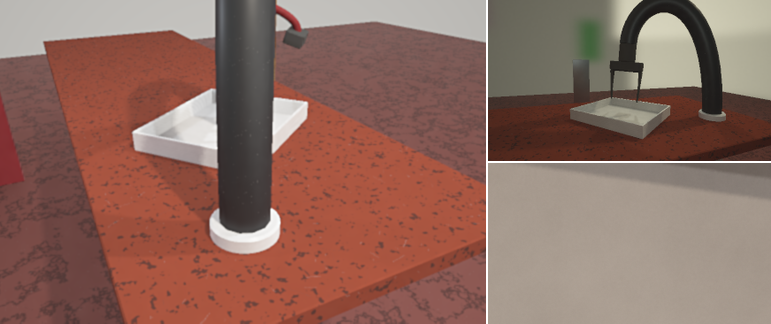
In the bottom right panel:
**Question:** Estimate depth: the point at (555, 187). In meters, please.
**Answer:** Around 0.174 meters

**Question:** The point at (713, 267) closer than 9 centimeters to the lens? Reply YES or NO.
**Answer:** NO

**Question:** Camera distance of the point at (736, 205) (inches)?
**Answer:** Around 7.0 inches

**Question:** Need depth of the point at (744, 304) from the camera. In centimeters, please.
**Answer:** Around 18.8 centimeters

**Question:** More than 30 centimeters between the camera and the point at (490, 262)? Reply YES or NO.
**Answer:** NO

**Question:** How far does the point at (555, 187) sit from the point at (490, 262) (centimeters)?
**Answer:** Around 3.5 centimeters

